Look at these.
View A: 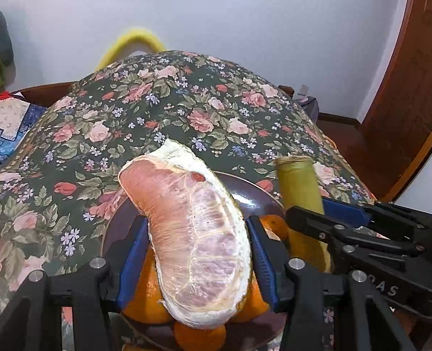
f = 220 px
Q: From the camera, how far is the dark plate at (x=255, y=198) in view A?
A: 24.7 cm
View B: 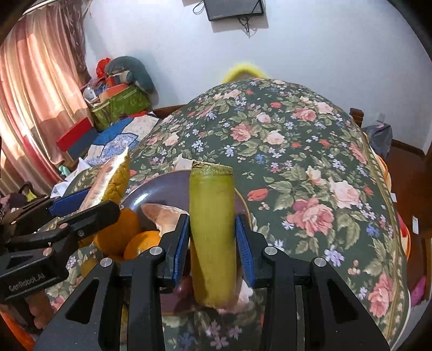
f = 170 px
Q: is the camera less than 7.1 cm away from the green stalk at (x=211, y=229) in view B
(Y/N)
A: N
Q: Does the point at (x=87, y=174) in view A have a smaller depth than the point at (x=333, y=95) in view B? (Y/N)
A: Y
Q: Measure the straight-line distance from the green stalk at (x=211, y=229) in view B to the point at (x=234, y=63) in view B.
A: 133.5 cm
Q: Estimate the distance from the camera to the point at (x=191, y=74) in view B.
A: 124.0 cm
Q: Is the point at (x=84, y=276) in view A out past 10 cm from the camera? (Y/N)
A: N
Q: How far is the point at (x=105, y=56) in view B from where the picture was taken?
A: 120.9 cm
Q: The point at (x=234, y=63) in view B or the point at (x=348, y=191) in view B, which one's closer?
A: the point at (x=348, y=191) in view B
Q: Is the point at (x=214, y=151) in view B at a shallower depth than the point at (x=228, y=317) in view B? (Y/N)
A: N
